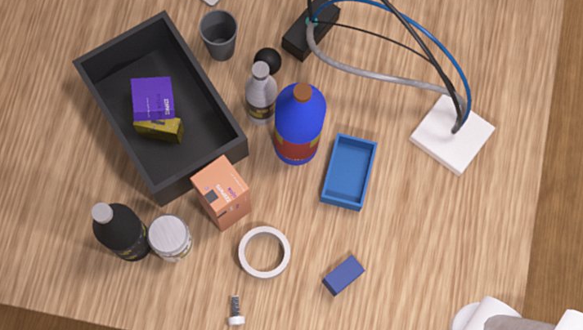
The distance from the camera to the box near (222, 193) is 1.34 metres.
Along the camera's viewing axis, pixel (344, 156) is 1.57 metres out.
Seen from the camera, pixel (41, 26) lies at a depth of 1.62 metres.
Pixel (439, 153) sits 1.55 metres from the camera.
